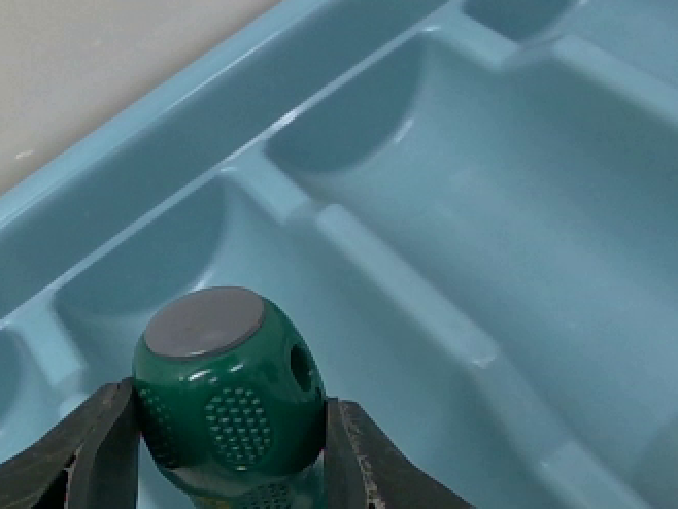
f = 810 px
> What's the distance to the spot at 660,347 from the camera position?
31.8 cm
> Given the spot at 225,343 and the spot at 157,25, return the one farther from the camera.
the spot at 157,25
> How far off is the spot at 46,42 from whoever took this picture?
33.2 cm
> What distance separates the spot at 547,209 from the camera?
36.6 cm
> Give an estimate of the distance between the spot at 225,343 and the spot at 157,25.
26.5 cm
